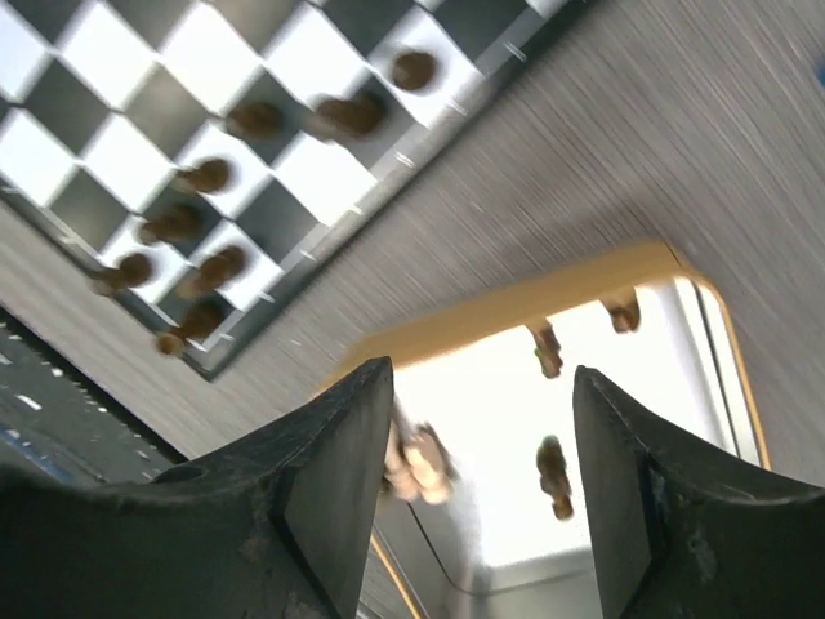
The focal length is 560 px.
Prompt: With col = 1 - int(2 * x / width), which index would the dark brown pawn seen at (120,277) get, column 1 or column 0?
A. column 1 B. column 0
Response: A. column 1

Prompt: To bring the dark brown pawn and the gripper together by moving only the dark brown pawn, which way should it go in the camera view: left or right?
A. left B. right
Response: B. right

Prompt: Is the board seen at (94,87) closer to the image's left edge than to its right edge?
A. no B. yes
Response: B. yes

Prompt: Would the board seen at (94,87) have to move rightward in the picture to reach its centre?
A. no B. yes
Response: B. yes

